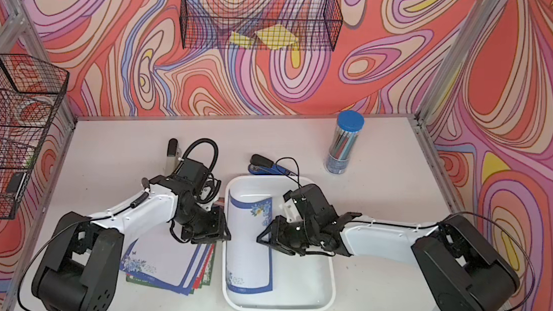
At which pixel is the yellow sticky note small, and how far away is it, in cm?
(245, 42), 85.0 cm
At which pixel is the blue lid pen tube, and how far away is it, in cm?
(350, 123), 94.9 cm
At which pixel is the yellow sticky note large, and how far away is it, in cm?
(276, 36), 92.5 cm
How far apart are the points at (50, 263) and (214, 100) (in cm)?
82.5
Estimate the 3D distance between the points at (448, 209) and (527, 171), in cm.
24.1
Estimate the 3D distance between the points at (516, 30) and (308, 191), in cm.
63.0
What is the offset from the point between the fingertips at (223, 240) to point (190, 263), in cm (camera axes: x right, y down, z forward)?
-8.2, 6.1, 1.5
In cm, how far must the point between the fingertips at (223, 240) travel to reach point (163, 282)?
17.3
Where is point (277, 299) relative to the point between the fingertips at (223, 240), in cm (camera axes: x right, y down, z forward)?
12.5, 12.7, -4.0
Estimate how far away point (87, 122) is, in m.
1.246
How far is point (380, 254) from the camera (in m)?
0.613
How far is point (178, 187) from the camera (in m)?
0.681
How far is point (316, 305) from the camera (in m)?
0.846
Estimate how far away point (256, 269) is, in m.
0.878
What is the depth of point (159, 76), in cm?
114.9
